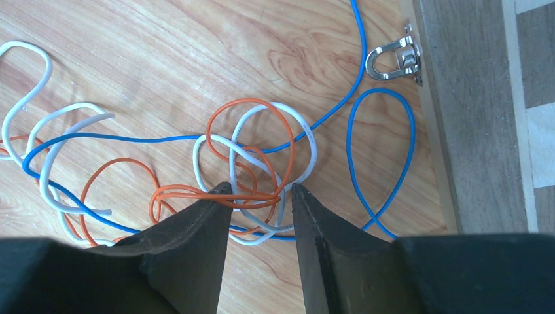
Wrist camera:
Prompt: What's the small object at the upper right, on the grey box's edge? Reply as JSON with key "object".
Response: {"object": "metal latch"}

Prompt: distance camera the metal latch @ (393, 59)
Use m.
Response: 0.120

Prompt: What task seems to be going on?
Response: The gripper seems to be handling or untangling a bunch of colored cables.

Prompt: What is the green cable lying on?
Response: There's no green cable; the cables are blue, white and orange, on a wooden surface.

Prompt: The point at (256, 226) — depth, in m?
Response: 0.165

